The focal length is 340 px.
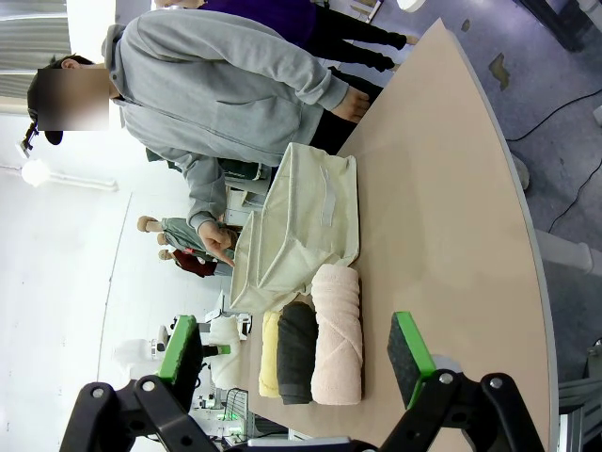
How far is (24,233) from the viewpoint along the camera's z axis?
3.81 meters

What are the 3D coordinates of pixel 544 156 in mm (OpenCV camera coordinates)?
(890, -279, 1012)

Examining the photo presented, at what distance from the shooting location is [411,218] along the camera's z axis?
0.45m

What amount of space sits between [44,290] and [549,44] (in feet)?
18.18

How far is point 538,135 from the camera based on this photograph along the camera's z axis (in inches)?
40.96

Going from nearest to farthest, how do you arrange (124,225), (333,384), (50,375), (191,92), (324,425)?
(333,384) → (324,425) → (191,92) → (50,375) → (124,225)

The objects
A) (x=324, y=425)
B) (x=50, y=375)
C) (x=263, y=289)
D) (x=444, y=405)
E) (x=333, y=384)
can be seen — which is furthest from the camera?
(x=50, y=375)

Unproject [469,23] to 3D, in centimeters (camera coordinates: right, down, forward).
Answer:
(90.1, -112.6, 143.3)

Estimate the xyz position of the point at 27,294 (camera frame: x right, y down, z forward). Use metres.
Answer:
(-3.798, 0.849, 3.586)

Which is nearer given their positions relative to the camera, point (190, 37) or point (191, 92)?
point (190, 37)

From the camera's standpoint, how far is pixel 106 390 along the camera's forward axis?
83mm

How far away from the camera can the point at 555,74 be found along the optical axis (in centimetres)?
94.5

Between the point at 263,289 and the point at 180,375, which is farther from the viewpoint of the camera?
the point at 263,289

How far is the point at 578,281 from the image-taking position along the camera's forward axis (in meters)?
0.82

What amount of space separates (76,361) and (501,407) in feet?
16.33

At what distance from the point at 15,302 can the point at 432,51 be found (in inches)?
208.00

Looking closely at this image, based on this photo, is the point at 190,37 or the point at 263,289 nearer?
the point at 190,37

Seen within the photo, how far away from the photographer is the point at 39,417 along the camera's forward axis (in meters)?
3.05

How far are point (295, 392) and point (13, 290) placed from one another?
4.97 metres

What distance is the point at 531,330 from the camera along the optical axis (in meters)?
0.24

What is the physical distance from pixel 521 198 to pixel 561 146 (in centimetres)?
100.1

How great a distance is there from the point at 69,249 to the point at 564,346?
5278mm

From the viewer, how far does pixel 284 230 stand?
75.5cm
